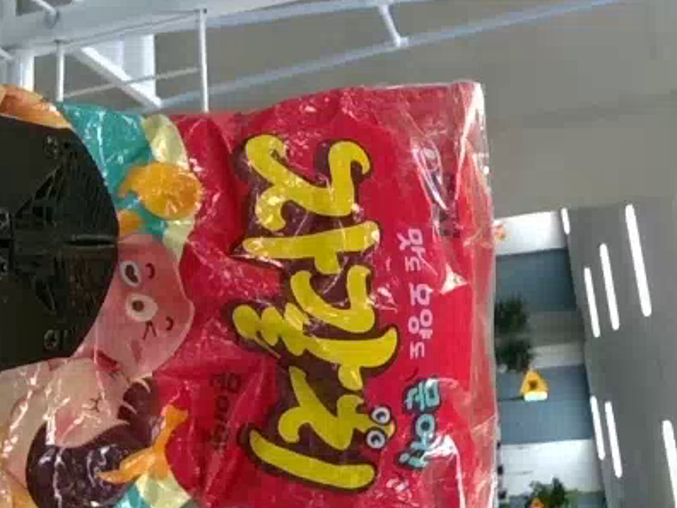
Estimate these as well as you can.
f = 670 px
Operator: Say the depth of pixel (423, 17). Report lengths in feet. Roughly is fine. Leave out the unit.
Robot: 5
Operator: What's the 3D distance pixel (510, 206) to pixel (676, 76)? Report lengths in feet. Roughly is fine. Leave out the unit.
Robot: 2
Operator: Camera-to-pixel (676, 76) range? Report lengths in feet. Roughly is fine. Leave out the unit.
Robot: 4
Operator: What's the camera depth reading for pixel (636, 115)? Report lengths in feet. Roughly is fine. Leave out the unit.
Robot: 4
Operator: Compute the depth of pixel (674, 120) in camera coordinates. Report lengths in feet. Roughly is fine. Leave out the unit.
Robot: 4
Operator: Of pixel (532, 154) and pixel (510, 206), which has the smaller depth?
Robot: pixel (532, 154)
